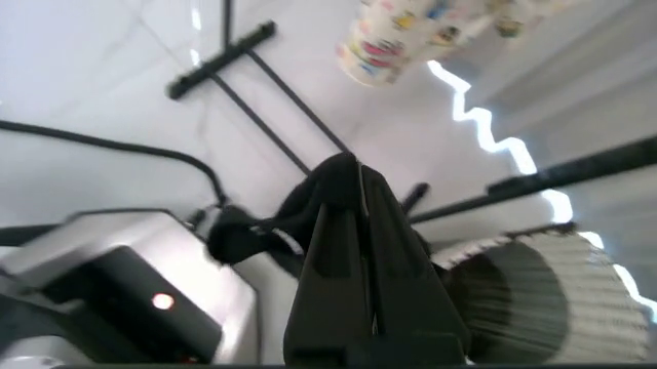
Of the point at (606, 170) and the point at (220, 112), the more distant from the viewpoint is the point at (220, 112).
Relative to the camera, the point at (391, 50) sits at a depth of 39.2 cm.
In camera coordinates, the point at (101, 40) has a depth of 89.4 cm.
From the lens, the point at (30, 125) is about 79.3 cm away.
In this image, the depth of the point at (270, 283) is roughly 90.6 cm.
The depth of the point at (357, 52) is 40.2 cm.
